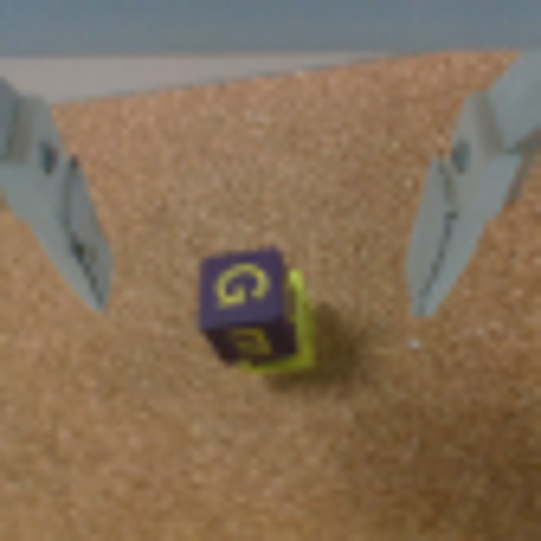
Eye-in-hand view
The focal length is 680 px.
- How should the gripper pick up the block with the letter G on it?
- Close the jaws gently on its opposite sides and lift it straight up, so whatever is beneath it isn't knocked.
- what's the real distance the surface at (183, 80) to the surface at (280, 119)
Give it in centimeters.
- Around 8.6 centimetres
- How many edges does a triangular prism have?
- A triangular prism has nine edges.
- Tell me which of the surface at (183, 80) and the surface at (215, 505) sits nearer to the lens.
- The surface at (215, 505)
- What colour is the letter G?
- The letter G is yellow.
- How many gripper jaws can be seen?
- Two gripper jaws can be seen.
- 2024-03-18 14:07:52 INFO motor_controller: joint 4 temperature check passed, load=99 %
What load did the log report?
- 99 %
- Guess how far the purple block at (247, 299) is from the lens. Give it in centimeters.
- Around 27.1 centimetres
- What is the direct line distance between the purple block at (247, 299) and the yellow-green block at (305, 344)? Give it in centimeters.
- Around 5.3 centimetres
